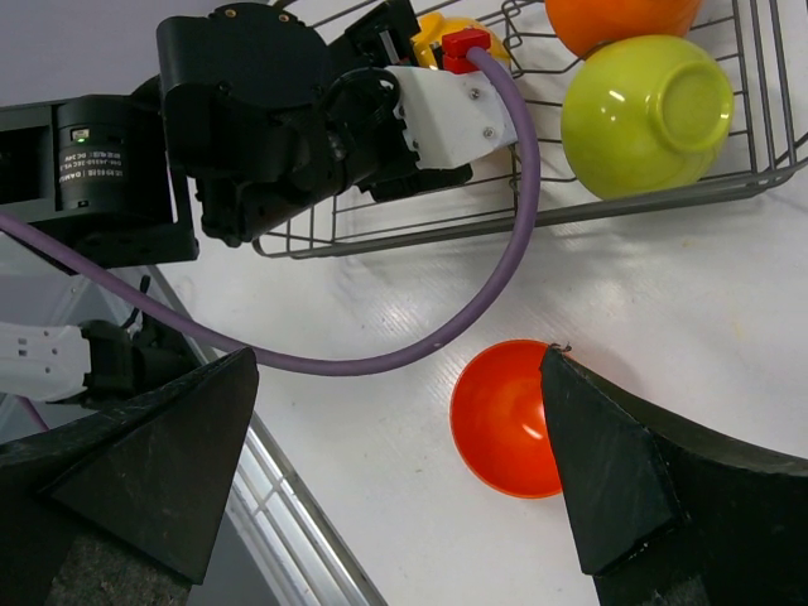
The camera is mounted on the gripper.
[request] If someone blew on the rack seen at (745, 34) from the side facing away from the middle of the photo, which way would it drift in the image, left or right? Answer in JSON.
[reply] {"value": "left"}
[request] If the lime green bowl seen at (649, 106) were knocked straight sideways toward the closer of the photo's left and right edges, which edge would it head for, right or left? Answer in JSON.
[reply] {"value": "right"}
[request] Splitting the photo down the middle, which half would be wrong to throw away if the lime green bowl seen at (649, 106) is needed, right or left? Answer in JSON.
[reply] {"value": "right"}
